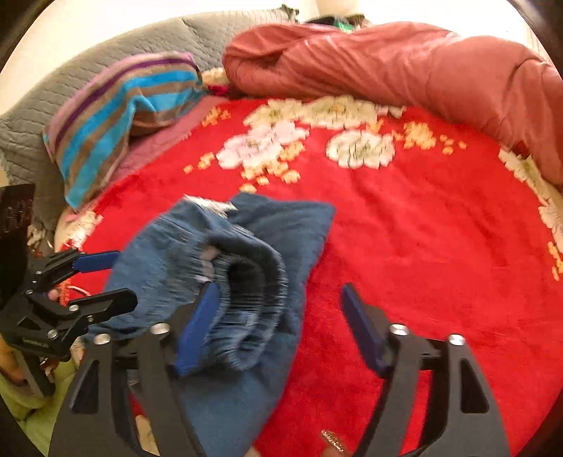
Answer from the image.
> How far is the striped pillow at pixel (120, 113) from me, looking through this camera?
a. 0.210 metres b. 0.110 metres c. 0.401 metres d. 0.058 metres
c
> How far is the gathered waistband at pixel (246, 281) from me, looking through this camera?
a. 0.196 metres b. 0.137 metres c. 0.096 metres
b
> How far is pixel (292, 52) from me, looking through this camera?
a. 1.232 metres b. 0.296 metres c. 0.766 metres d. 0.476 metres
d
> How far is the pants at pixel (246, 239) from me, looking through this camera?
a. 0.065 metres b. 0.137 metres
b
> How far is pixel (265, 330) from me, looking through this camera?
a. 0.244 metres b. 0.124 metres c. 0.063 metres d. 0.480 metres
b
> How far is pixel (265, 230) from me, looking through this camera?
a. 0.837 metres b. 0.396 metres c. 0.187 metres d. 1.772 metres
c
